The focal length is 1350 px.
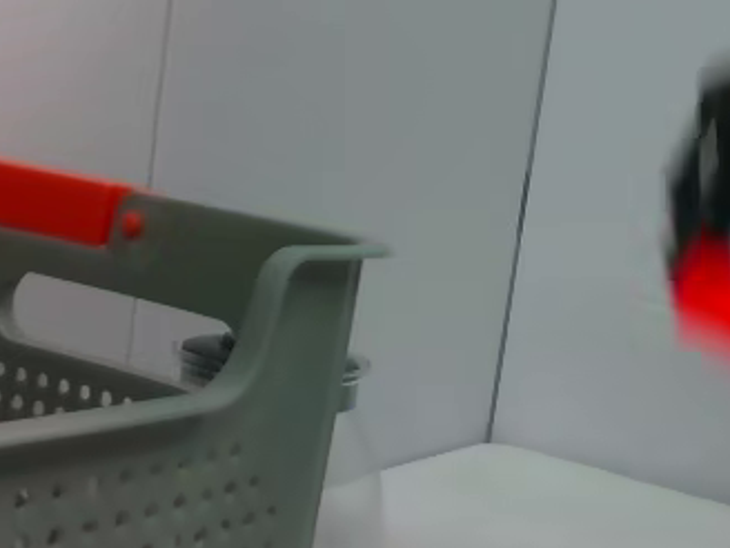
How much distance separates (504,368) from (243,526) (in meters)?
0.674

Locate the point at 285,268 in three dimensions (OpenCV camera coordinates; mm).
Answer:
(-20, -1, 348)

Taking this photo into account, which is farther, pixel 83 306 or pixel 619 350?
pixel 619 350

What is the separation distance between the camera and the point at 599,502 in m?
0.894

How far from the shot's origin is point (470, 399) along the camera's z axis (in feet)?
3.260

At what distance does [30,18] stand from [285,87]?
182 mm

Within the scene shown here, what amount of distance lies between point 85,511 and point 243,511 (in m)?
0.062

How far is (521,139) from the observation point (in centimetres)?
99.7

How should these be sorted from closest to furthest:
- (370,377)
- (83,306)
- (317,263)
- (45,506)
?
(45,506)
(317,263)
(83,306)
(370,377)

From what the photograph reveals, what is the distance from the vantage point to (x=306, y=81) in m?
0.773

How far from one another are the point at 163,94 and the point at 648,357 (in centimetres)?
44.3

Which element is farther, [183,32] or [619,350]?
[619,350]

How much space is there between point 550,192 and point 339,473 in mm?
440

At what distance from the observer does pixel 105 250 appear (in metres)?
0.487

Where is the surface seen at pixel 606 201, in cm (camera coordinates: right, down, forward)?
(17.7, -5.3, 98.5)

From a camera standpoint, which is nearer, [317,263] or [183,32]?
[317,263]

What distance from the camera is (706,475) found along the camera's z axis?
946 millimetres

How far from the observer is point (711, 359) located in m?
0.945

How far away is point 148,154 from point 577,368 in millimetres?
431

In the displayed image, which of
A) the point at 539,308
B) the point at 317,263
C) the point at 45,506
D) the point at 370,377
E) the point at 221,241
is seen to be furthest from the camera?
the point at 539,308

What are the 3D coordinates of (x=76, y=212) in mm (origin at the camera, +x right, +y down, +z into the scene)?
(-102, -22, 495)

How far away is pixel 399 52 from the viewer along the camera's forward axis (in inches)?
33.39

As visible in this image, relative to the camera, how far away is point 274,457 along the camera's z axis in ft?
1.223
